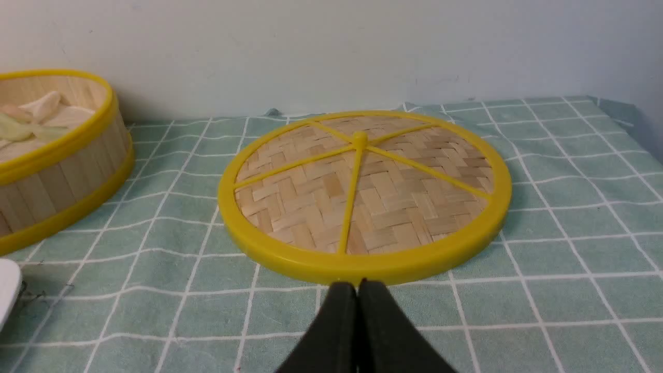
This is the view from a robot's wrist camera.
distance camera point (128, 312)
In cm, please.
That's 32.5 centimetres.
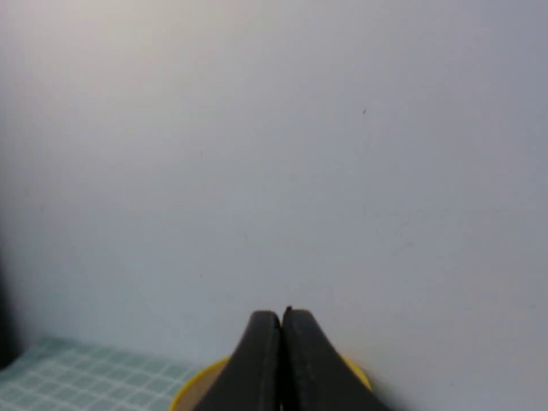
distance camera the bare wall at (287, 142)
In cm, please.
That's 48.7 centimetres.
